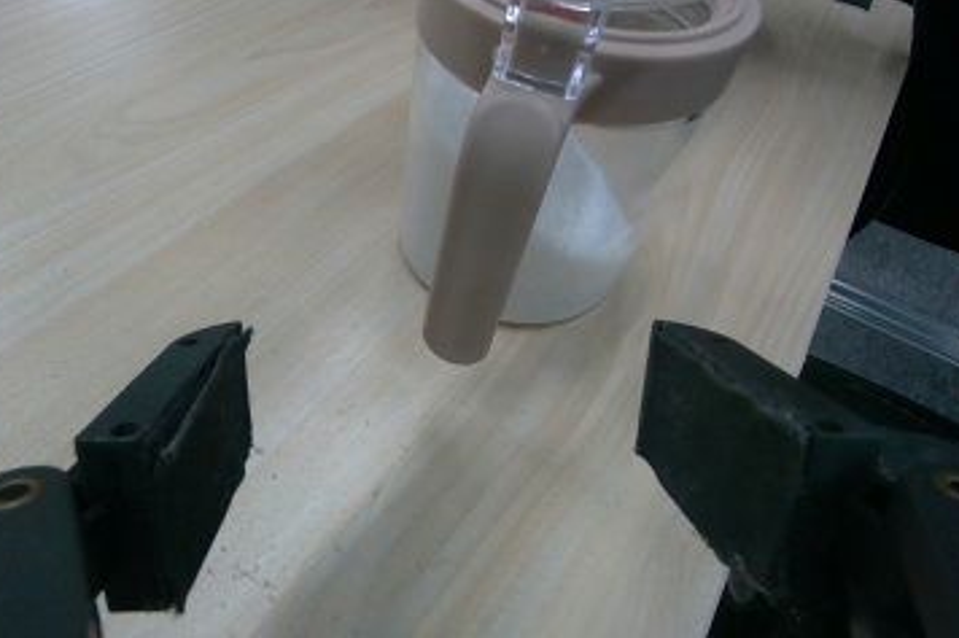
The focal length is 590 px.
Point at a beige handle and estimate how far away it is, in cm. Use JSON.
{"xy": [521, 119], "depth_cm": 10.8}
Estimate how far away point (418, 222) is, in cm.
18.2
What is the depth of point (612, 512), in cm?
15.3
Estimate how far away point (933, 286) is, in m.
1.084
